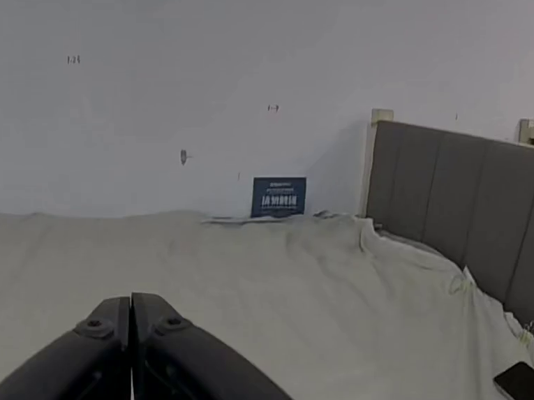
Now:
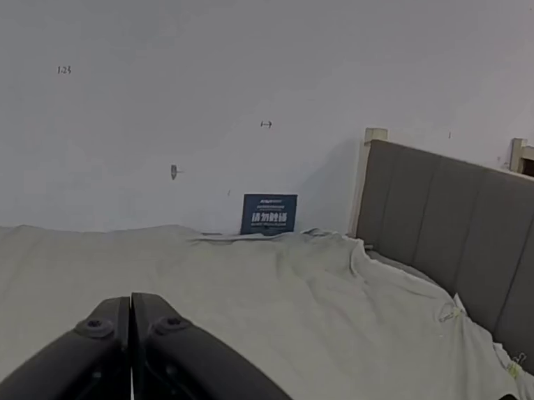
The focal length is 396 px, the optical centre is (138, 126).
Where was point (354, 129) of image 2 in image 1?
[361, 111]
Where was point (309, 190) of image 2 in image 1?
[318, 173]
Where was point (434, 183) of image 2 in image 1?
[440, 158]
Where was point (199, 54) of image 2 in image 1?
[205, 40]
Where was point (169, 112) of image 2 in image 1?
[177, 98]
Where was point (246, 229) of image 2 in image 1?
[257, 212]
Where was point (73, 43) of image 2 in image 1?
[82, 33]
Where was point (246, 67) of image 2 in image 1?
[251, 52]
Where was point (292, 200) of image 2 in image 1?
[302, 182]
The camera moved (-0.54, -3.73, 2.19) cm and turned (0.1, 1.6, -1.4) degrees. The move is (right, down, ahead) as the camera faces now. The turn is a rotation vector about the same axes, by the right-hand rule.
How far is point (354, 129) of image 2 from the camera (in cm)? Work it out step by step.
Match in image 1: (361, 111)
Lens distortion: too large to triangulate
Depth ≈ 115.3 cm
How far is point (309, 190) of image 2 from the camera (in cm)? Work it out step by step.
Match in image 1: (318, 173)
Lens distortion: too large to triangulate
Depth ≈ 117.3 cm
